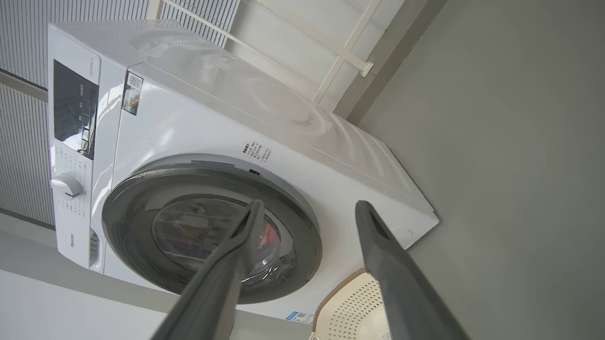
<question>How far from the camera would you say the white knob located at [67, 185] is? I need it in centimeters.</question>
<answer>44.5cm</answer>
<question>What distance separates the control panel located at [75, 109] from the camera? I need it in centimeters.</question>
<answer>38.1cm</answer>
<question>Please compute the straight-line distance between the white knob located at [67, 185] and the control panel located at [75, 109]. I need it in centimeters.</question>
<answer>16.9cm</answer>
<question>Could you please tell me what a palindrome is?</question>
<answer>A palindrome is a word or phrase that reads the same forwards and backwards.</answer>
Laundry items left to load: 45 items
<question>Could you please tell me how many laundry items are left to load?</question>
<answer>45 items</answer>
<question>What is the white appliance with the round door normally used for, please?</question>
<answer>Washing clothes</answer>
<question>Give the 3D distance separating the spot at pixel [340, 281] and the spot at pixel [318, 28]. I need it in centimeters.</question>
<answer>107.2cm</answer>
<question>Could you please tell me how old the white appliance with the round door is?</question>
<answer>Sorry, the photo can't show its age.</answer>
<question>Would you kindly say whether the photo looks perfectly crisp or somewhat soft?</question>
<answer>Somewhat soft</answer>
